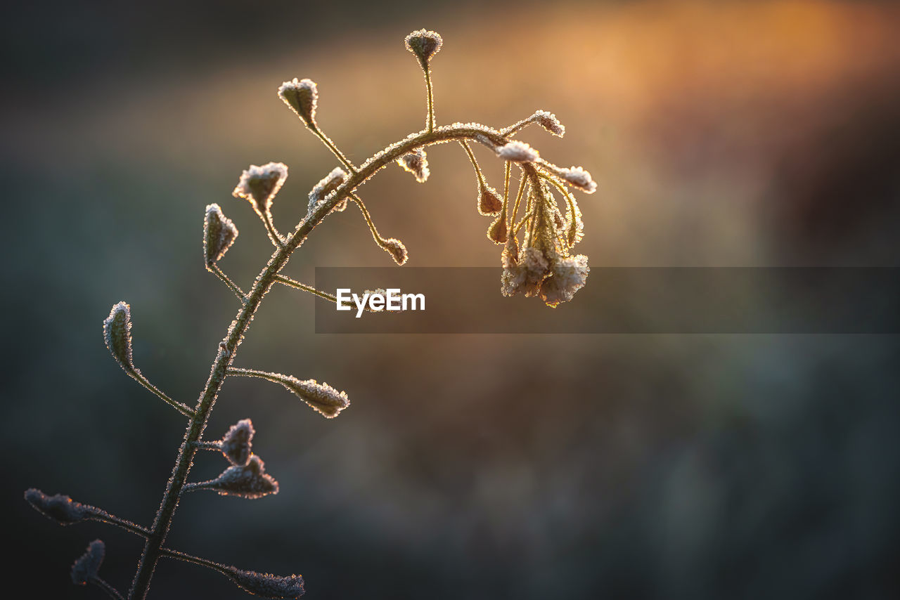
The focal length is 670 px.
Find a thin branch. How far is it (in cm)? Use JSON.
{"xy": [160, 394], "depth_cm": 10.1}
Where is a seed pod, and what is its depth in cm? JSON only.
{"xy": [241, 481], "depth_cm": 9.4}
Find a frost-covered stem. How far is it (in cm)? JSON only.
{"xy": [430, 100], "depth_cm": 10.0}
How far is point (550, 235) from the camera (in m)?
0.102
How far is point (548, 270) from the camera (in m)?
0.100
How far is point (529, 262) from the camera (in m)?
0.100
